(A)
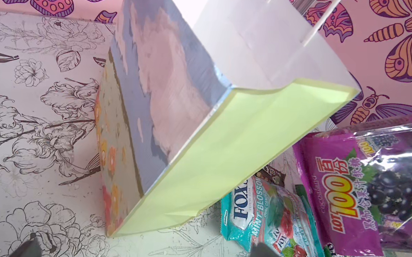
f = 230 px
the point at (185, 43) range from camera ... 13.1 cm
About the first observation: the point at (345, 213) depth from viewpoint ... 33.9 cm
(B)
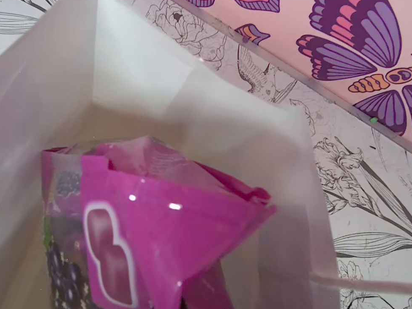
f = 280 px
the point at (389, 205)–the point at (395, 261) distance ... 7.8 cm
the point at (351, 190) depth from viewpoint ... 47.4 cm
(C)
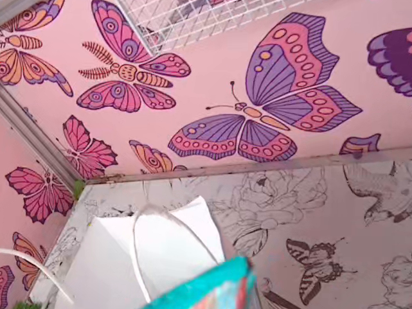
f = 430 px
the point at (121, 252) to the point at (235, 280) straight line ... 33.5 cm
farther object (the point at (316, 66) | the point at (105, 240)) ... The point at (316, 66)
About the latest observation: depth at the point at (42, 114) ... 87.0 cm
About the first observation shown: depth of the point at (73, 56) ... 41.3 cm
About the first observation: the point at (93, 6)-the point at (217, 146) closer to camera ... The point at (217, 146)
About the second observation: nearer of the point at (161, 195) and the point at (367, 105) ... The point at (161, 195)
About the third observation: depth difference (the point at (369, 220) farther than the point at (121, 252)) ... 19.8 cm
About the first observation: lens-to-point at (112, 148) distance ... 26.8 cm
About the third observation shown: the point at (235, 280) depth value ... 9.5 cm
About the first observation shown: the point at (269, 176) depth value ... 47.9 cm
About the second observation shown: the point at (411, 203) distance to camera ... 50.5 cm
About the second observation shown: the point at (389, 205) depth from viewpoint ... 49.0 cm
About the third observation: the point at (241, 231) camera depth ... 68.1 cm
